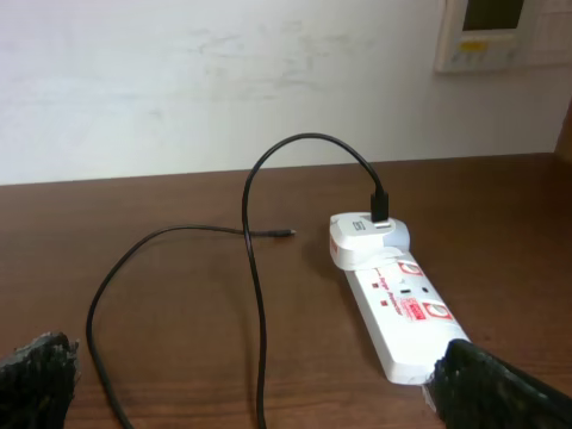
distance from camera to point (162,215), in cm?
approx. 49.9 cm
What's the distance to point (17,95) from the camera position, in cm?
approx. 51.8 cm
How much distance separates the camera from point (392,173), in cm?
approx. 61.7 cm
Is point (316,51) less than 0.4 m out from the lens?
no
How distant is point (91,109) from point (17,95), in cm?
approx. 10.1 cm
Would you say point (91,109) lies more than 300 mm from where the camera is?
yes
